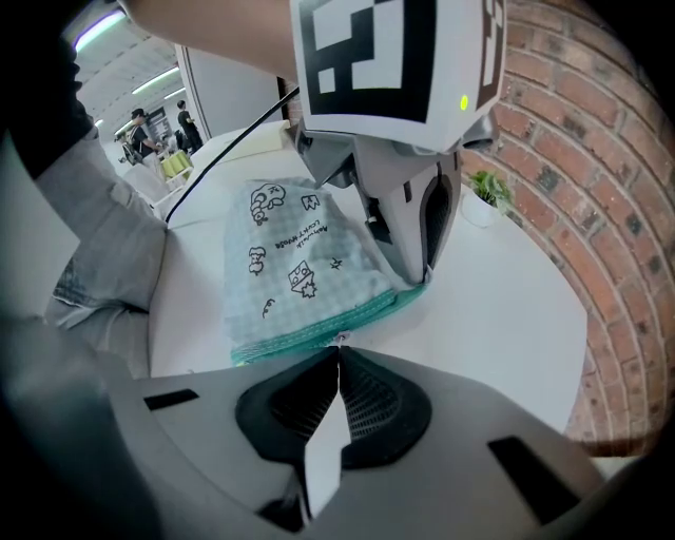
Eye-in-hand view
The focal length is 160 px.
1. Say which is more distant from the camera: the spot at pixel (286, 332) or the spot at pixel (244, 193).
the spot at pixel (244, 193)
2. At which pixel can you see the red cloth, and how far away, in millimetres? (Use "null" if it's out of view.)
null
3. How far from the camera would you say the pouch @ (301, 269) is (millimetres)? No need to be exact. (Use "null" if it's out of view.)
approx. 129 mm
